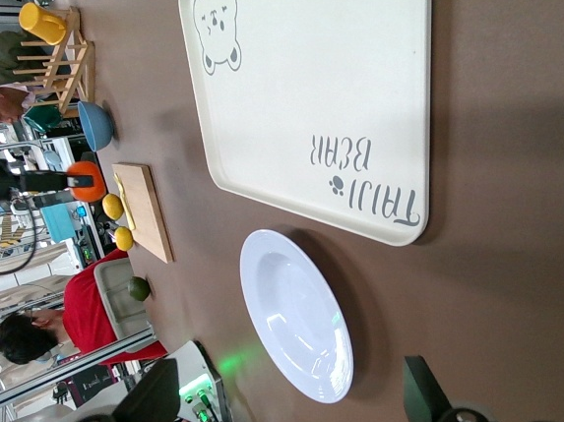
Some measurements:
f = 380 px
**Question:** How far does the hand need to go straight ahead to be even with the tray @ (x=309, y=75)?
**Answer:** approx. 20.7 cm

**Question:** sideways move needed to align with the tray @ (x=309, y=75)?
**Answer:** right 0.6 cm

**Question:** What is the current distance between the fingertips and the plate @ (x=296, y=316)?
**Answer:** approx. 33.5 cm

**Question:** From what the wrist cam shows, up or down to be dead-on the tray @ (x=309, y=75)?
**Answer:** up

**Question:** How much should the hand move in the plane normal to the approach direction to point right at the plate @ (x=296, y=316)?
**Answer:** left 1.3 cm; down 9.7 cm

